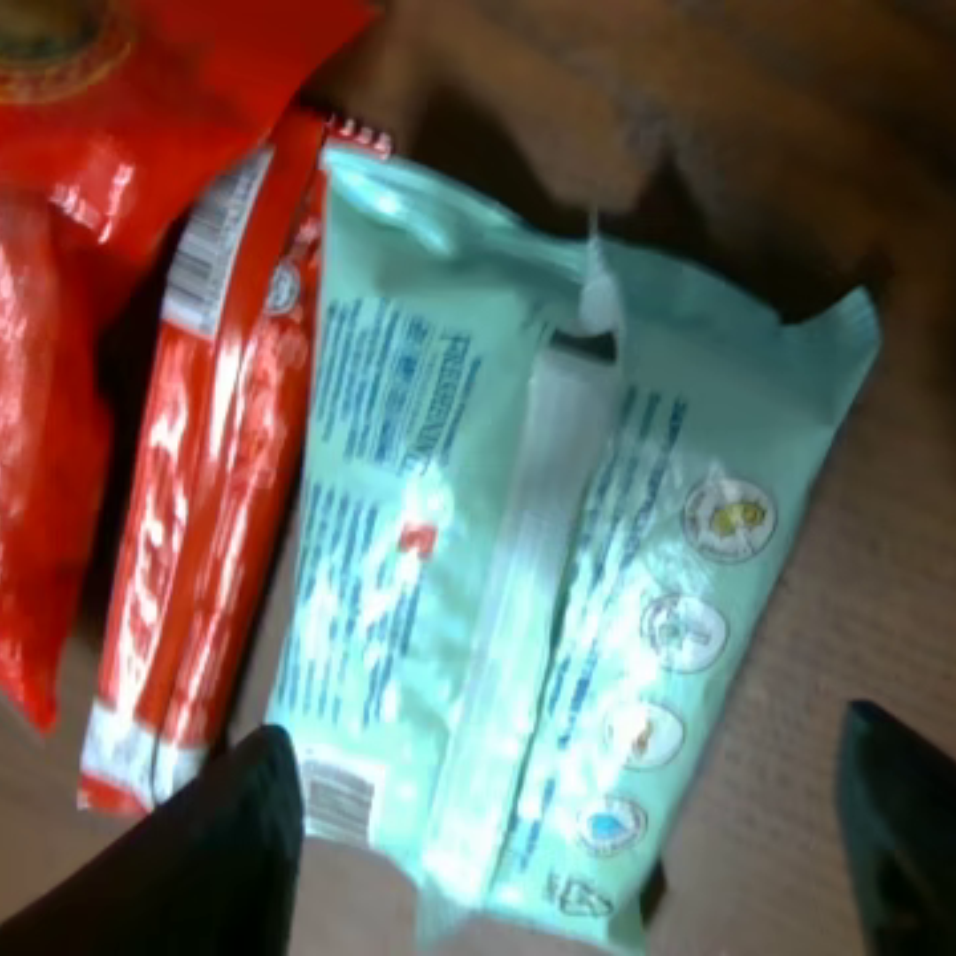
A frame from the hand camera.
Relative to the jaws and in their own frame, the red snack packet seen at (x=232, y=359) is 5.4 centimetres left, 2.8 centimetres up and 6.9 centimetres forward.
